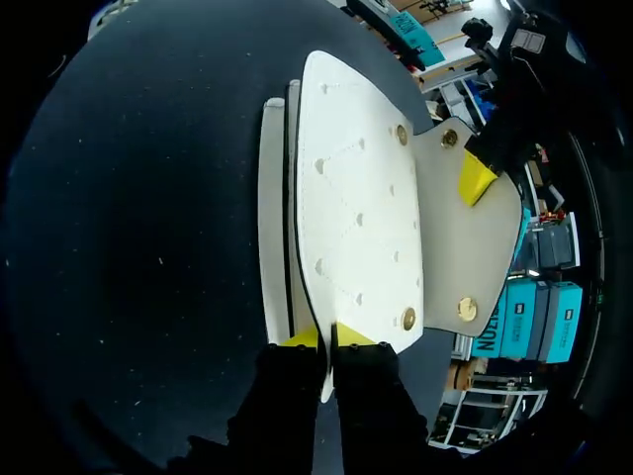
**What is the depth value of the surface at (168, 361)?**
Somewhere near 3.0 inches.

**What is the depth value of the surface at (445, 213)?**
Somewhere near 6.1 inches.

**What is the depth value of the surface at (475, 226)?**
Somewhere near 5.1 inches.

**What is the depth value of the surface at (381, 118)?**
Somewhere near 5.7 inches.

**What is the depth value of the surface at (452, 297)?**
Somewhere near 5.9 inches.

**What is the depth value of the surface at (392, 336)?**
Somewhere near 5.8 inches.

